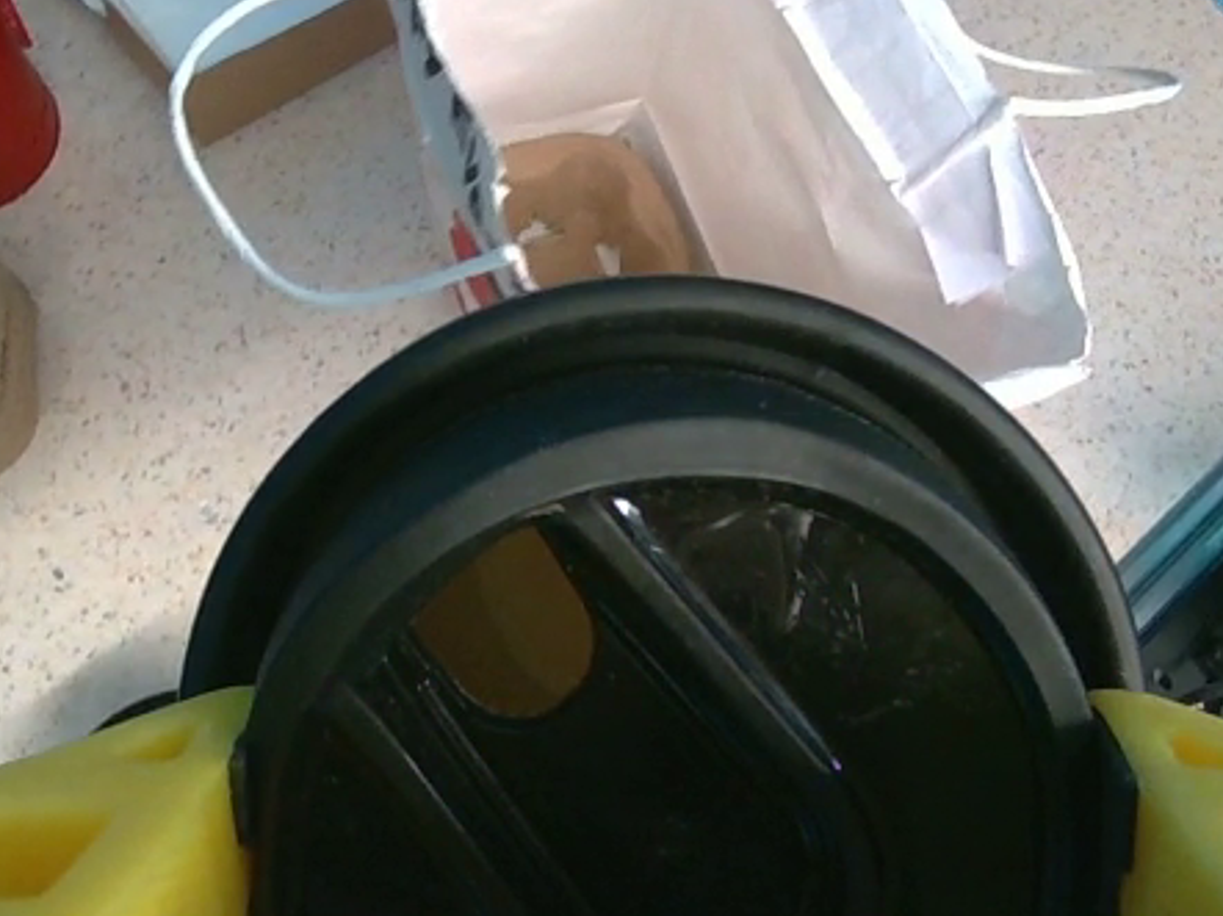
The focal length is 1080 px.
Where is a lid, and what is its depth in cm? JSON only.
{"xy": [673, 624], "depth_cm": 7.7}
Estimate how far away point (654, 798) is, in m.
0.083
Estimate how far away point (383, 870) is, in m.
0.078
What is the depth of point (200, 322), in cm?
49.9
